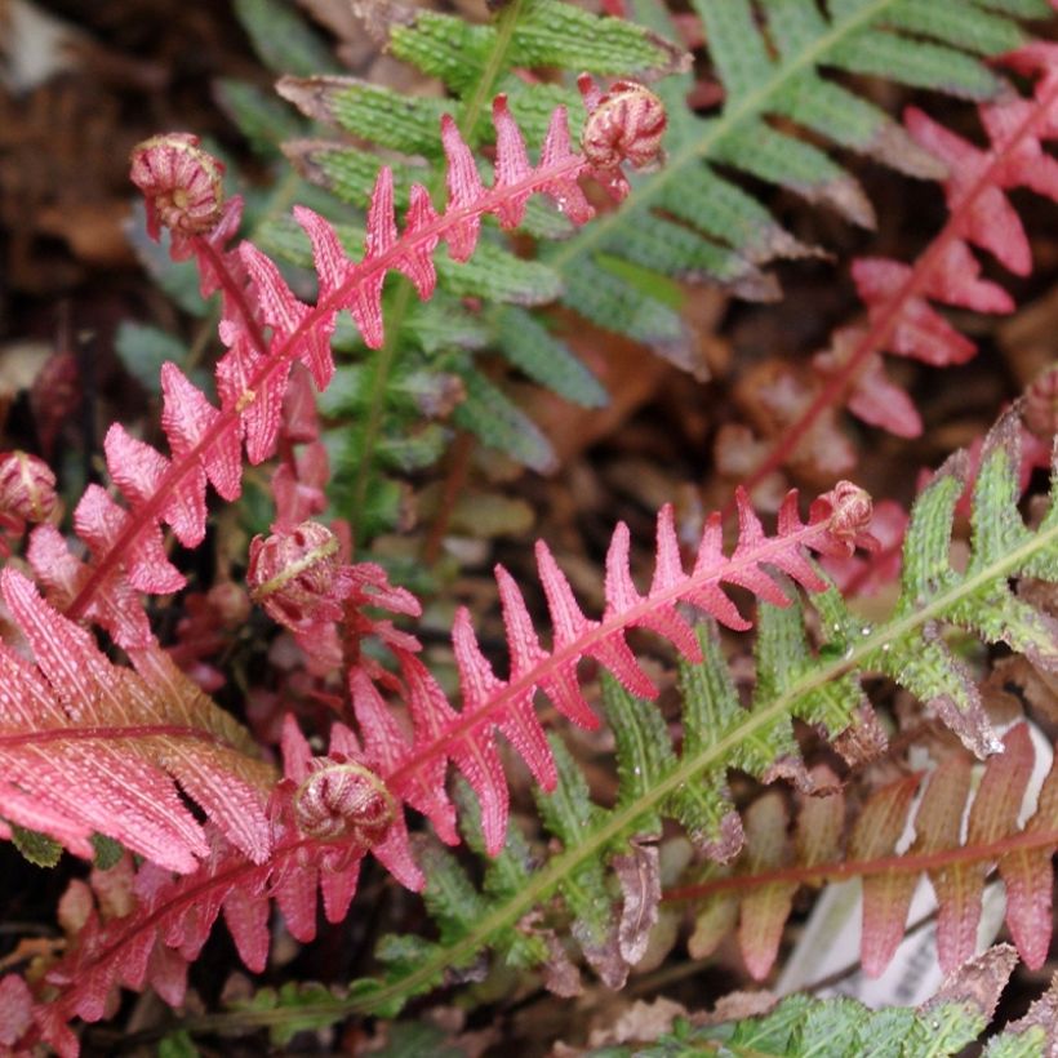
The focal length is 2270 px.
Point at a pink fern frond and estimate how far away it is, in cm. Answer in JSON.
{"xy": [279, 333], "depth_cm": 21.8}
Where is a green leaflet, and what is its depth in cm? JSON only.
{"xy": [546, 358], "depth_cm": 29.6}
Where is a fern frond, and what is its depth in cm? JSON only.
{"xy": [774, 711], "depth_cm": 23.8}
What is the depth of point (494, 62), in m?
0.260
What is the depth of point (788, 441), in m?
0.305
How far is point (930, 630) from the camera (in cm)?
23.5
